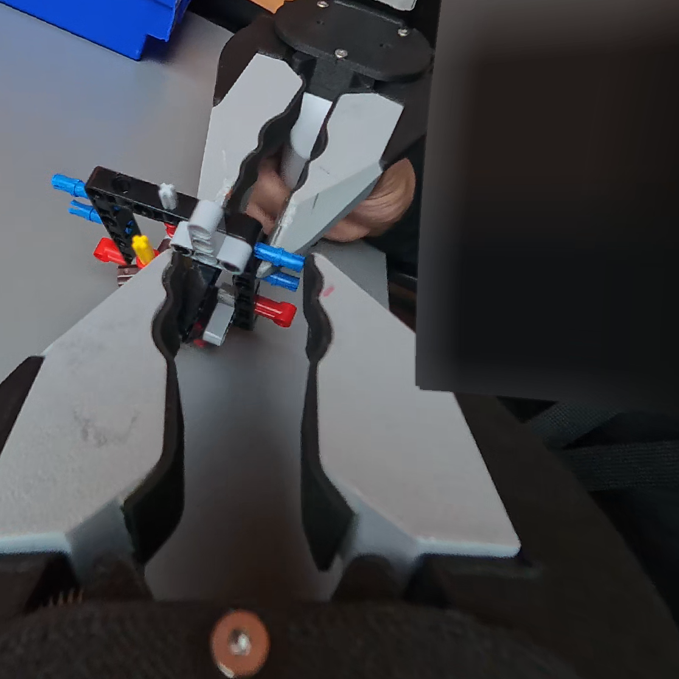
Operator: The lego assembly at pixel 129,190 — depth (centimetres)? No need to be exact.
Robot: 13 cm.
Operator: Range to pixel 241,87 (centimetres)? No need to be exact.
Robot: 18 cm.
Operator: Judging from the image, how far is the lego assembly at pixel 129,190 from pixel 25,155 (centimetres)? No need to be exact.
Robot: 16 cm.
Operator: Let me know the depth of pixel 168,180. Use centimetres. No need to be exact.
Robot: 28 cm.
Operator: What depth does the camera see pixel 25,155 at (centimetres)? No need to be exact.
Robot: 23 cm.
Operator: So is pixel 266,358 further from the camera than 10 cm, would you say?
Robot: Yes.
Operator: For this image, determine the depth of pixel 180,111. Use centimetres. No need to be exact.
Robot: 35 cm.
